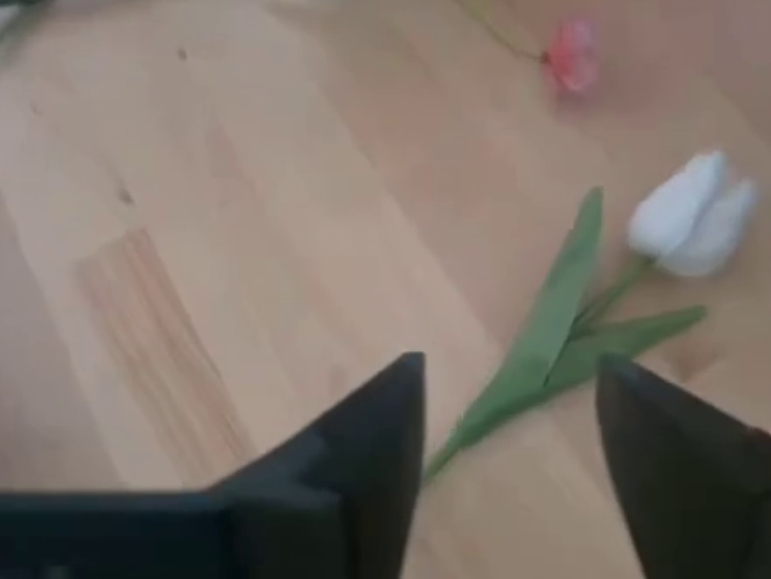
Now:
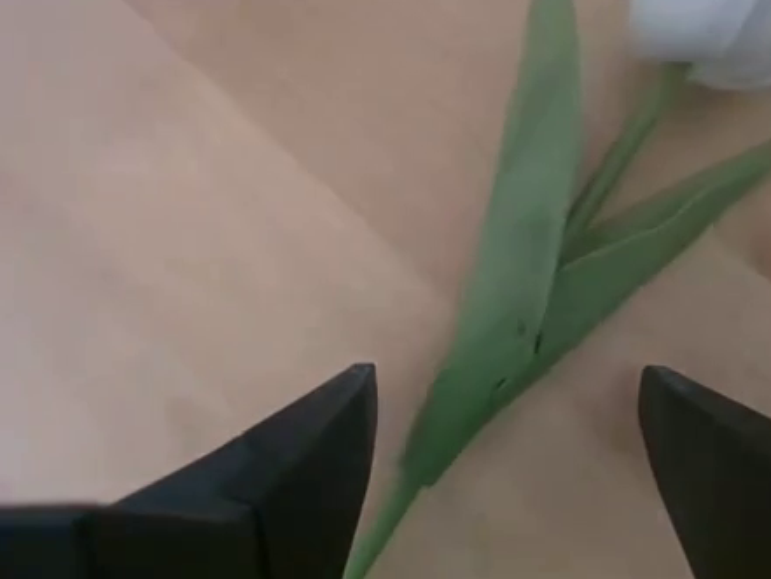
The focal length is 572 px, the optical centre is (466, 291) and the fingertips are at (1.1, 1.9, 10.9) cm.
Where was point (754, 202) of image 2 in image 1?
[683, 338]
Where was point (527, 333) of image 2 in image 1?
[541, 373]
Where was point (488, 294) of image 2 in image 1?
[528, 347]
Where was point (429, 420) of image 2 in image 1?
[475, 409]
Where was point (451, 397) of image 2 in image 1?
[490, 398]
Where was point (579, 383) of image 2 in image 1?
[565, 415]
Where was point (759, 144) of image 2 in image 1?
[689, 307]
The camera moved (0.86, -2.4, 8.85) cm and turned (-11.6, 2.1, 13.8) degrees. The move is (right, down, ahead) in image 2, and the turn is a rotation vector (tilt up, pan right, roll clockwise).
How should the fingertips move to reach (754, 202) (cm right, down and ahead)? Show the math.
In image 1: (683, 338)
Lens distortion: small
Without the rotation = (683, 338) rotated by (11.6, -2.1, -13.8) degrees = (653, 172)
Disparity in x = 653 - 754 = -101 px
Pixels from centre = 653 - 466 = 187 px
Depth = (focal length * move right - pixels from centre * move ahead) / disparity = (572 * 0.86 - 187 * 8.85) / (-101) = (491.92 - 1654.95) / (-101) = -1163.03 / (-101) = 11.5 cm
Right of the camera = (x - centre x) * depth / focal length = (754 - 466) * 11.5 / 572 = 5.8 cm
Down from the camera = (y - centre y) * depth / focal length = (202 - 291) * 11.5 / 572 = -1.8 cm
Offset = (right, down, depth) - fingertips = (5.8, -1.8, 11.5) - (1.1, 1.9, 10.9) = (4.7, -3.7, 0.6) cm
Between the fingers? no
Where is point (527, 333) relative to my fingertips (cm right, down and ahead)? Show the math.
In image 1: (541, 373)
Lens distortion: small
Without the rotation = (541, 373) rotated by (11.6, -2.1, -13.8) degrees = (523, 240)
Disparity in y = 240 - 333 = -93 px
Pixels from centre = 240 - 291 = -51 px
Depth = (focal length * move down - pixels from centre * move ahead) / disparity = (572 * (-2.4) - (-51) * 8.85) / (-93) = (-1372.8 - (-451.35)) / (-93) = -921.45 / (-93) = 9.9 cm
Right of the camera = (x - centre x) * depth / focal length = (527 - 466) * 9.9 / 572 = 1.1 cm
Down from the camera = (y - centre y) * depth / focal length = (333 - 291) * 9.9 / 572 = 0.7 cm
Offset = (right, down, depth) - fingertips = (1.1, 0.7, 9.9) - (1.1, 1.9, 10.9) = (0.0, -1.2, -1.0) cm
Between the fingers? maybe
